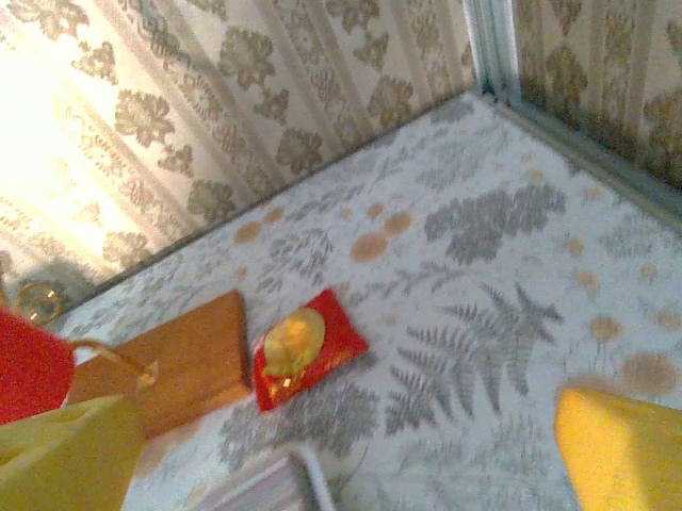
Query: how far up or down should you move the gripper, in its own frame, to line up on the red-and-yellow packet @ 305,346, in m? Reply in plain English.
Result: The TCP, moving up or down in the tool frame to center on the red-and-yellow packet @ 305,346, needs to go 0.150 m down.
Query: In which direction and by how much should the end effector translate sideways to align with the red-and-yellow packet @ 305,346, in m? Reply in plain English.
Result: The arm's lateral step to align the jaws with the red-and-yellow packet @ 305,346 is 0.033 m left.
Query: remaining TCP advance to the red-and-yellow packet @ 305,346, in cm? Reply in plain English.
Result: The approach depth from the fingertips to the red-and-yellow packet @ 305,346 is about 22.1 cm.
